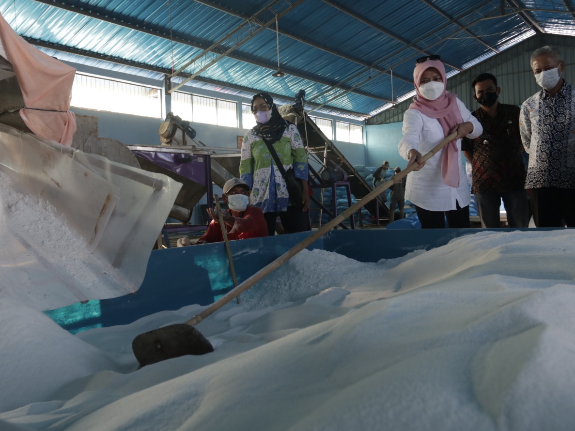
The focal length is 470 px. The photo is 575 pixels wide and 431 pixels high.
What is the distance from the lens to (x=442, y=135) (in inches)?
86.0

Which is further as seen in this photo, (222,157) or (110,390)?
(222,157)

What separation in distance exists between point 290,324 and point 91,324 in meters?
0.76

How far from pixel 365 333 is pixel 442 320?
140 millimetres

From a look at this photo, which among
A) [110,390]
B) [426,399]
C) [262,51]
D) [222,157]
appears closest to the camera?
[426,399]

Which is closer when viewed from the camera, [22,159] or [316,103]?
[22,159]

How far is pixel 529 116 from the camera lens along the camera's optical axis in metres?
2.22

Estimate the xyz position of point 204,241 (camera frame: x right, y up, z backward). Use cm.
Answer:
(-52, -16, -296)

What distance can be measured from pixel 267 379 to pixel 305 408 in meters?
0.12

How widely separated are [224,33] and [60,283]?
814 cm

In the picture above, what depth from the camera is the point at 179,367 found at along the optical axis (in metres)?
1.08

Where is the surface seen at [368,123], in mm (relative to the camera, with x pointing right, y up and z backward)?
(2689, 3068, -15726)

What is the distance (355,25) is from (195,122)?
398cm

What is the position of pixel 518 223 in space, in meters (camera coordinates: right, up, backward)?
(1.18, -0.04, -2.42)

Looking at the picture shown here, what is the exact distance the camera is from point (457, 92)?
1470cm

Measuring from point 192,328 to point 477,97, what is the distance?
6.19 feet

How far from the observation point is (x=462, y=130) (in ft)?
6.91

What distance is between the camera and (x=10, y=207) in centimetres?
182

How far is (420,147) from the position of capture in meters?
2.21

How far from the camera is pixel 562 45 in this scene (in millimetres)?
13021

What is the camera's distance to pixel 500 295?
0.95 meters

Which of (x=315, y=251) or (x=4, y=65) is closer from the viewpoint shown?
(x=4, y=65)

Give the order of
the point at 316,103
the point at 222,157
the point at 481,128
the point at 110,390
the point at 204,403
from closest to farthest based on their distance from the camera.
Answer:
the point at 204,403 < the point at 110,390 < the point at 481,128 < the point at 222,157 < the point at 316,103
